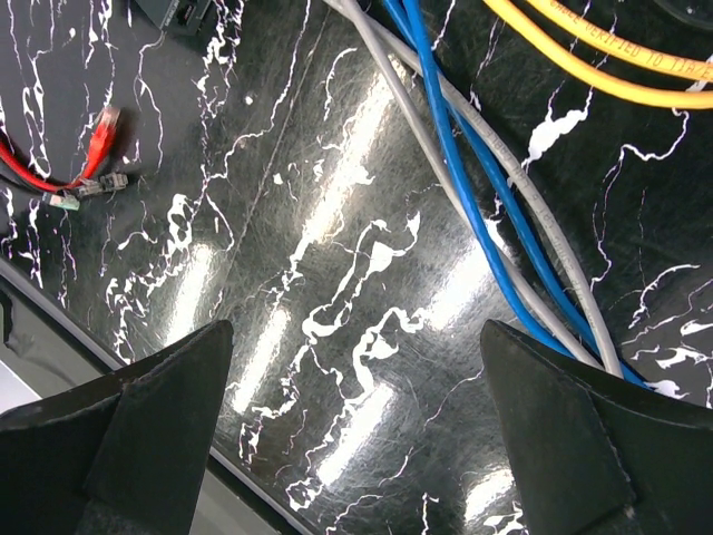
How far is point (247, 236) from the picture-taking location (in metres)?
0.296

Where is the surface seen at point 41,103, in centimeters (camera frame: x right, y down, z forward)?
(-25.3, -13.4, 34.1)

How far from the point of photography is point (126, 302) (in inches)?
15.10

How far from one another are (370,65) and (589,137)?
111mm

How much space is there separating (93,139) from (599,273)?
0.341 metres

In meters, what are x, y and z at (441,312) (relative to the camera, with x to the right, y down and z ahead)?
(0.047, 0.023, 0.252)

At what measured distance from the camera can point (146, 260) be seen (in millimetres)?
351

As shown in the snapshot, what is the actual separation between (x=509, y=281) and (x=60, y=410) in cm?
18.1

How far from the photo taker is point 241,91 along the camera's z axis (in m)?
0.260

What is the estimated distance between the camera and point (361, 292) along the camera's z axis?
0.272 meters

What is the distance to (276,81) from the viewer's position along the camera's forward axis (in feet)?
0.813

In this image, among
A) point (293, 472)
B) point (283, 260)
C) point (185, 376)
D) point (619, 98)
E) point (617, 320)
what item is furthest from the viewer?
point (293, 472)

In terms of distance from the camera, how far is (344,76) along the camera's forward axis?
0.754ft

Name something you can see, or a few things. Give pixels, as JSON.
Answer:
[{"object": "blue cables", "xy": [451, 155]}]

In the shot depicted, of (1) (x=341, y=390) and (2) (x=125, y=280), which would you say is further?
(2) (x=125, y=280)

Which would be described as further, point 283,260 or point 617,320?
point 283,260

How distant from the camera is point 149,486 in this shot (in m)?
0.091

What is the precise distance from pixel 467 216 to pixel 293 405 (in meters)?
0.210
